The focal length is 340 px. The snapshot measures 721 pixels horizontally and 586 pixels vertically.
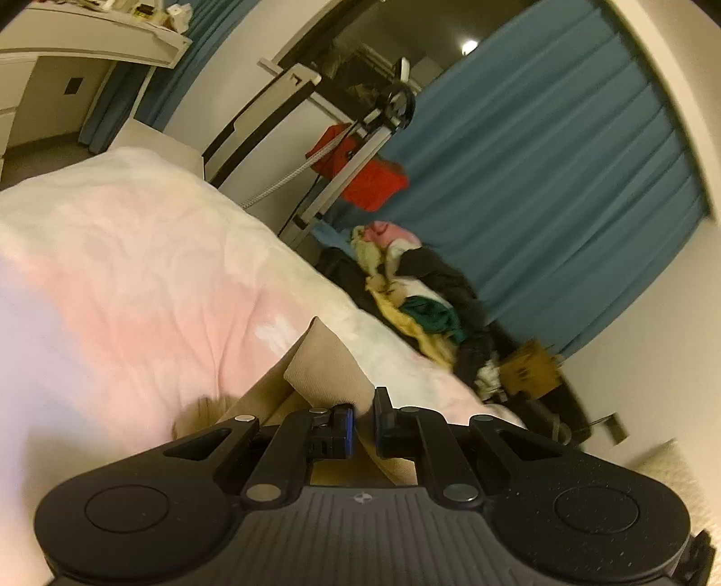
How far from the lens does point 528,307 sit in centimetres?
178.4

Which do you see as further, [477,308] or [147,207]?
[477,308]

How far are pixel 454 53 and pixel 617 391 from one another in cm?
205.0

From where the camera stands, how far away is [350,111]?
1428 mm

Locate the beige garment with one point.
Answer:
(325,369)

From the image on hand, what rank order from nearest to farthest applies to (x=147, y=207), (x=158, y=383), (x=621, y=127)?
(x=158, y=383) → (x=147, y=207) → (x=621, y=127)

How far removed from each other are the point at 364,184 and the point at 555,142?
3.396 ft

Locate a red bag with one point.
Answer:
(360, 176)

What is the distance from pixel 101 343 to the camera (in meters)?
0.200

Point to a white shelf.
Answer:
(90, 40)

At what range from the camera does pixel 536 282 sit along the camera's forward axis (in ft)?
5.462

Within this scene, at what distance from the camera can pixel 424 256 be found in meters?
1.247

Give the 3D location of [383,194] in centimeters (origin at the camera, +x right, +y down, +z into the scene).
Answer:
(6.9, -42.4, 116.6)

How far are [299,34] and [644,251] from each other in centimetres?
229.1

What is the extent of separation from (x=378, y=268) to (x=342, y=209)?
350mm

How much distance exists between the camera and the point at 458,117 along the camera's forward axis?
1293 mm

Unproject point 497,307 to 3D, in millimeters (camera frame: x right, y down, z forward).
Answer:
(734, -30, 1772)

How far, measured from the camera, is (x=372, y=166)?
1119 millimetres

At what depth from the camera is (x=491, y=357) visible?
60.43 inches

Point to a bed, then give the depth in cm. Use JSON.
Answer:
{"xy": [134, 280], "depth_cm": 26.4}

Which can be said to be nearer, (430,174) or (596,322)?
(430,174)
